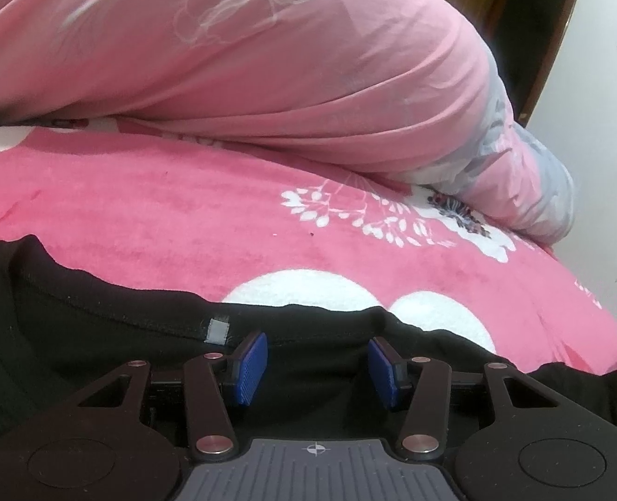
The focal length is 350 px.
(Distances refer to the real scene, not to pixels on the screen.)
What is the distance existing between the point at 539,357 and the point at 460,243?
0.182m

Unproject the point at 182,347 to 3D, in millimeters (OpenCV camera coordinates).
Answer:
(-53, 40, 136)

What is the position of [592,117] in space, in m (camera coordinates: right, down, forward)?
(1.245, -0.605, 1.073)

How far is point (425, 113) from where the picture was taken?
0.345 metres

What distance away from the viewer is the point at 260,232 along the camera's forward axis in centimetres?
24.3

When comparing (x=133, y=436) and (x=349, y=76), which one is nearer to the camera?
(x=133, y=436)

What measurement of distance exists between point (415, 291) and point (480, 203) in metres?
0.368

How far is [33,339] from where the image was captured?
4.16 inches

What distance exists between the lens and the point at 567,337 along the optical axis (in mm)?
307

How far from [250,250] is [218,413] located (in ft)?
0.504

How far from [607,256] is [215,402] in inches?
57.56

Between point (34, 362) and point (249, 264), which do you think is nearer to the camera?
point (34, 362)

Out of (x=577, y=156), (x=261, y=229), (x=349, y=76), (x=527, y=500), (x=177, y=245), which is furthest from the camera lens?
(x=577, y=156)

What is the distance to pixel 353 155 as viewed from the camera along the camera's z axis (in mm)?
382

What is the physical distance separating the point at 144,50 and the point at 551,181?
2.344 ft

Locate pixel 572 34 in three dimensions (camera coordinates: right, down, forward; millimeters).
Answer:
(1348, -1140, 1138)

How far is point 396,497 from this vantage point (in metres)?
0.048

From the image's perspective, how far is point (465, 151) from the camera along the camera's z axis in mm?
444

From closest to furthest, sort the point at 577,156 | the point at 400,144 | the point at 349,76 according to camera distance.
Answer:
the point at 349,76 < the point at 400,144 < the point at 577,156

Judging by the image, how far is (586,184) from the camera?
1.098 metres

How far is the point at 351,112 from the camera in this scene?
0.323 meters

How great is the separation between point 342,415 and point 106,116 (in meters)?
0.341
